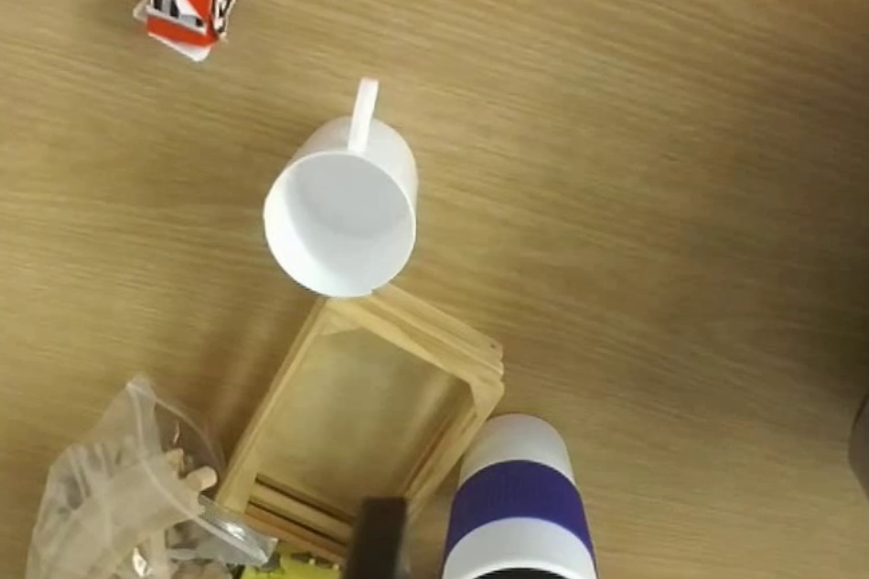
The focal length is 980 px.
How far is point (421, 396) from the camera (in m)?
0.604
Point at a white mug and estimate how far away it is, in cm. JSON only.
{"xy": [340, 201], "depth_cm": 47.4}
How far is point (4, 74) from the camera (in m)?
0.513
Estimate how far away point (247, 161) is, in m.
0.535
